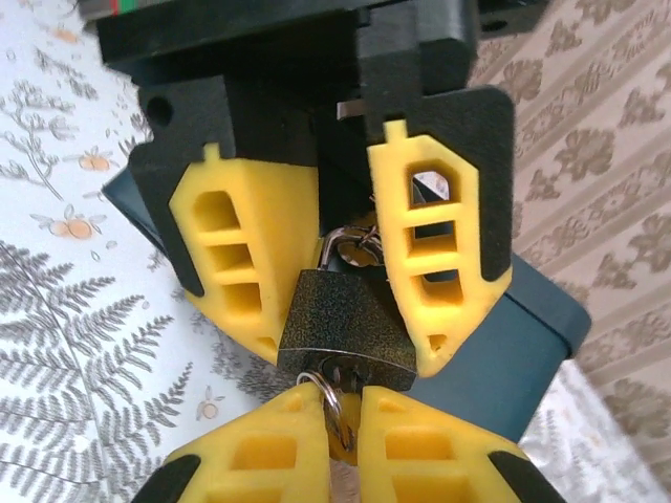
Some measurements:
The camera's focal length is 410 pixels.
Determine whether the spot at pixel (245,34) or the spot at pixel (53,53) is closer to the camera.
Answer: The spot at pixel (245,34)
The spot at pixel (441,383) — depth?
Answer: 127 millimeters
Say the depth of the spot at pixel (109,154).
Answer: 275 millimeters
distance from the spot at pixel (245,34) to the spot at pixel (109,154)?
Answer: 248 millimeters
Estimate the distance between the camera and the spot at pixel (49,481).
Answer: 159 millimeters
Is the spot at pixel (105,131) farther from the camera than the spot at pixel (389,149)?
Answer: Yes
